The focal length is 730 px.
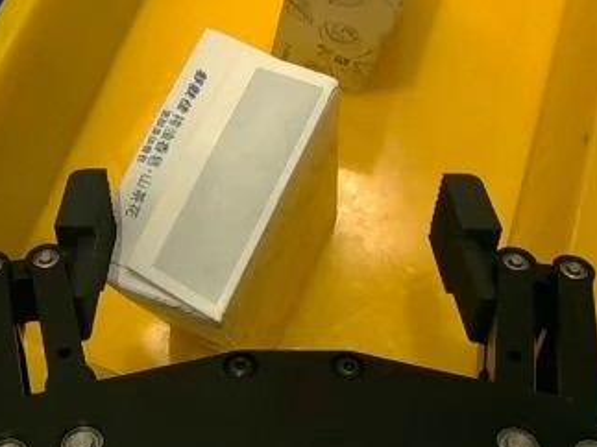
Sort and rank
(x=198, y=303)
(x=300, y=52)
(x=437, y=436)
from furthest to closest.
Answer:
1. (x=300, y=52)
2. (x=198, y=303)
3. (x=437, y=436)

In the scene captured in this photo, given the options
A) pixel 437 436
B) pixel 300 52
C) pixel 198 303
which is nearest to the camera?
pixel 437 436

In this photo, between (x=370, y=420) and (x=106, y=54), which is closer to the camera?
(x=370, y=420)

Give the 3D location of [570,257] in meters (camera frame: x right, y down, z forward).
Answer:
(0.058, 0.007, 0.162)

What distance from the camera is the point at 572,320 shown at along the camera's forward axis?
0.505ft

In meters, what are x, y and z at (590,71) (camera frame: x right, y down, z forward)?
(0.086, -0.046, 0.222)

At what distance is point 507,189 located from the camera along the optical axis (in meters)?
0.253

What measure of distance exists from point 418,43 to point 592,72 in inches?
2.68

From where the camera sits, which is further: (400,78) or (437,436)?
(400,78)

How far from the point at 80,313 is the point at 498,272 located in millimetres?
89

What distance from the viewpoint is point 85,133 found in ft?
0.839

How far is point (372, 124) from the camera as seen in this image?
0.849ft

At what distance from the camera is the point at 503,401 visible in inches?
4.78

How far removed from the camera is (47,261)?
0.153 metres

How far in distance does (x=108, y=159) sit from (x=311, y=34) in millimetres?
84

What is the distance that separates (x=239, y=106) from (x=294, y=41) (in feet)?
0.287

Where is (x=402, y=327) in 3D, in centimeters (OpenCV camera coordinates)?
(3.3, 3.3, 24.0)

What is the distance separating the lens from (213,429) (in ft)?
0.364

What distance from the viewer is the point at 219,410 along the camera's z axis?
11.4 cm

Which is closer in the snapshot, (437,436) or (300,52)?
(437,436)

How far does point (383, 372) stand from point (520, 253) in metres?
0.058

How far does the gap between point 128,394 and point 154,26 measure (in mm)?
186

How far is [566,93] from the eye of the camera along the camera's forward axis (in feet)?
0.784
